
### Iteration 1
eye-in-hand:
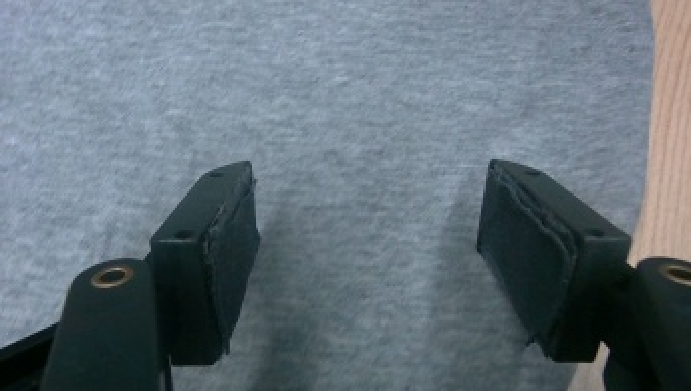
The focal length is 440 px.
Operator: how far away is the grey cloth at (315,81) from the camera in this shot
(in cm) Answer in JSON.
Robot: {"value_cm": 13.0}

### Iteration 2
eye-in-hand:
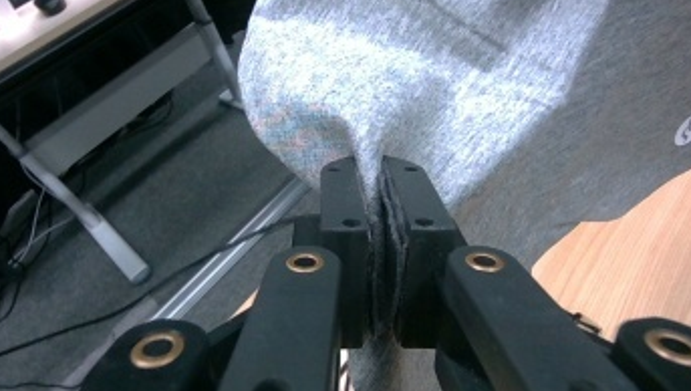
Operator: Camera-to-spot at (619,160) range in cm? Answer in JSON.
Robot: {"value_cm": 18.5}
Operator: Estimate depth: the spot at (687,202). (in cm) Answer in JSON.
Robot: {"value_cm": 42.6}
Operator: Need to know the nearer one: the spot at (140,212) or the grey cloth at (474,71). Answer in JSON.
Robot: {"value": "grey cloth at (474,71)"}
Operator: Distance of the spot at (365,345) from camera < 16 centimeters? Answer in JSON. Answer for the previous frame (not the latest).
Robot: {"value": true}
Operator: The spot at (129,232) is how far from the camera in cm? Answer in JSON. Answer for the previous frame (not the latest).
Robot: {"value_cm": 10.1}
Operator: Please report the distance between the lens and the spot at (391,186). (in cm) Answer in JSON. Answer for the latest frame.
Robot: {"value_cm": 10.1}
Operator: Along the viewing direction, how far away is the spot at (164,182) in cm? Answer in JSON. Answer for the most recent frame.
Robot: {"value_cm": 166.0}
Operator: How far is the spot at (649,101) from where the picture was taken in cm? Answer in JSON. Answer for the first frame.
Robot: {"value_cm": 12.7}
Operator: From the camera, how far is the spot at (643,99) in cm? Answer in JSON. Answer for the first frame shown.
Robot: {"value_cm": 12.7}
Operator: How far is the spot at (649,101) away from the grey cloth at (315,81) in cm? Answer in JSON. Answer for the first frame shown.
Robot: {"value_cm": 9.7}
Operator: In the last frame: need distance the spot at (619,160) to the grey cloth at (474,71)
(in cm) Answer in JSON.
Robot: {"value_cm": 9.0}
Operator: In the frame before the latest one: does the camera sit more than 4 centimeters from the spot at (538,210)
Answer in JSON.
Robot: {"value": true}
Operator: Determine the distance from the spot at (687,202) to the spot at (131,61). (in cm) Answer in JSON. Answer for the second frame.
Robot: {"value_cm": 171.7}
